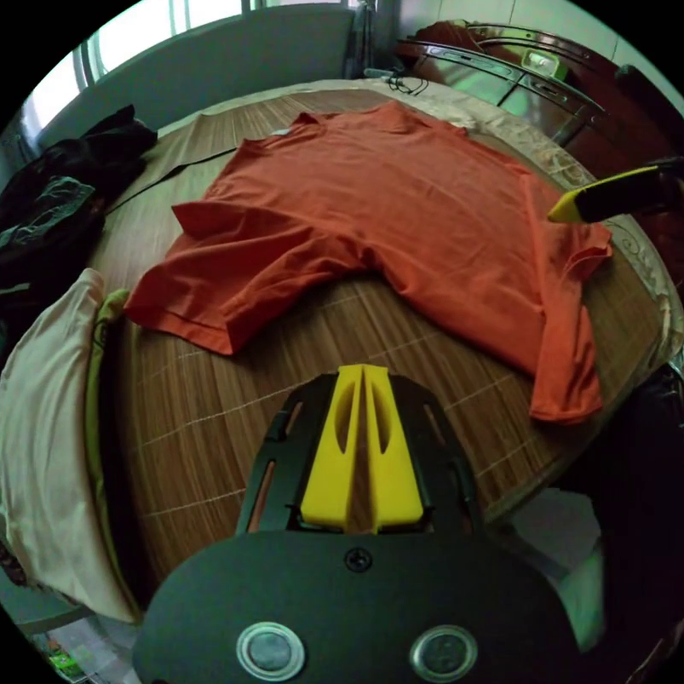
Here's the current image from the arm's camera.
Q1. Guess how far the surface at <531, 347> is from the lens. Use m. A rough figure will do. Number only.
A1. 0.27

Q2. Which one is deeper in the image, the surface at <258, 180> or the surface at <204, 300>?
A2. surface at <258, 180>

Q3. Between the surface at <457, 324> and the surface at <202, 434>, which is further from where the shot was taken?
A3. surface at <457, 324>

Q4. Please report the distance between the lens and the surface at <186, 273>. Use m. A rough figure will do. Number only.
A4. 0.32

